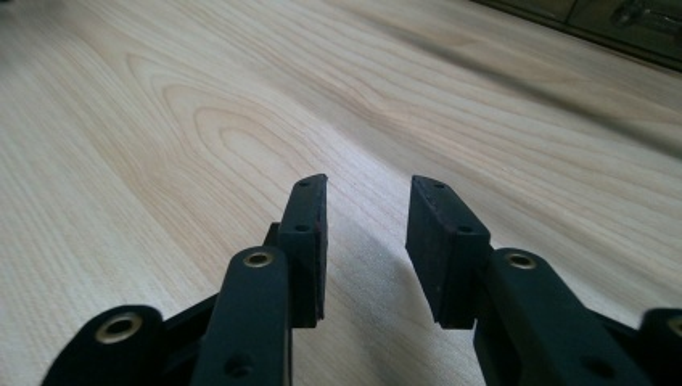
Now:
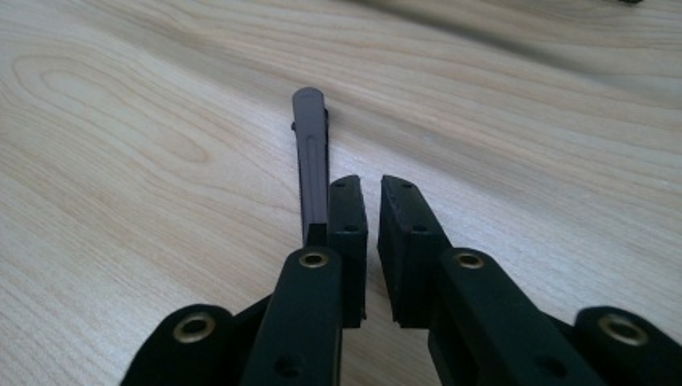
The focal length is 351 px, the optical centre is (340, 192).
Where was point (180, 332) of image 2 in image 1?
on the gripper
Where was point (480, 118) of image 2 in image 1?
out of view
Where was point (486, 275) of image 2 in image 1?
on the gripper
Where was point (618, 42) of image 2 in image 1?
out of view
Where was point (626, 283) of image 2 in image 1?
out of view
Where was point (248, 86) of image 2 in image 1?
hidden
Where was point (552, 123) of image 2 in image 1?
out of view
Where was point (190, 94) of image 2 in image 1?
[380, 186]
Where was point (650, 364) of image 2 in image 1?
on the gripper
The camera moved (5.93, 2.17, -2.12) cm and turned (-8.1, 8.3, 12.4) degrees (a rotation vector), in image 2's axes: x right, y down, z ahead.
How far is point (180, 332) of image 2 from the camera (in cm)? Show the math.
In image 1: it moves with the camera, so can't triangulate
Estimated depth ≈ 5.8 cm
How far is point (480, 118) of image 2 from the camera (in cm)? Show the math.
In image 1: out of view, so can't triangulate
Estimated depth ≈ 13.9 cm
